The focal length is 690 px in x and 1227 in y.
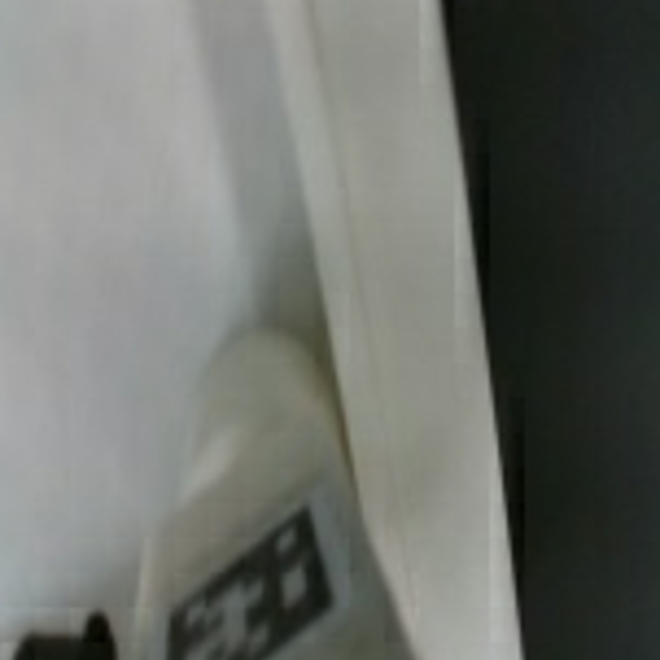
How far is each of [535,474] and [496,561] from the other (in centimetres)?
3.4

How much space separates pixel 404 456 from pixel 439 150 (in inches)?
1.32

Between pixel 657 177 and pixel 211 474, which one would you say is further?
pixel 657 177

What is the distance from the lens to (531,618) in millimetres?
174

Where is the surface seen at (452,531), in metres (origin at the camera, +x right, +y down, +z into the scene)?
(0.024, 0.022, 0.135)

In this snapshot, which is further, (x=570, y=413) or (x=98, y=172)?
(x=570, y=413)

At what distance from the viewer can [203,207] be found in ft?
0.479

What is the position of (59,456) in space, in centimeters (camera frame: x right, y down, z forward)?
(-6.0, 1.6, 15.5)

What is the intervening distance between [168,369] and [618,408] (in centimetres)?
10.6

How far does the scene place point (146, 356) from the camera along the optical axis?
152 mm

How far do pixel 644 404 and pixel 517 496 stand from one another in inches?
1.29

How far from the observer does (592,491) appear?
6.62 inches

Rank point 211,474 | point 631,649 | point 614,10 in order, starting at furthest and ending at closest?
point 631,649 → point 614,10 → point 211,474

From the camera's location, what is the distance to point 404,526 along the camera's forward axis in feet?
0.439

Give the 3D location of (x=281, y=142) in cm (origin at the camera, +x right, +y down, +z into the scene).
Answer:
(-1.0, -2.2, 14.4)

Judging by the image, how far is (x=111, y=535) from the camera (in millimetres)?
160

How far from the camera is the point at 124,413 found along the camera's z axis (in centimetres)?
15.4

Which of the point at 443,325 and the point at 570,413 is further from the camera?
the point at 570,413

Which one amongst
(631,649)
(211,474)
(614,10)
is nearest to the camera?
(211,474)

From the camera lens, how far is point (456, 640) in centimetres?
14.0

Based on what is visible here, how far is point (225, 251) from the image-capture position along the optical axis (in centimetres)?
14.8

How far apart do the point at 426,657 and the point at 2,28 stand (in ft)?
0.357
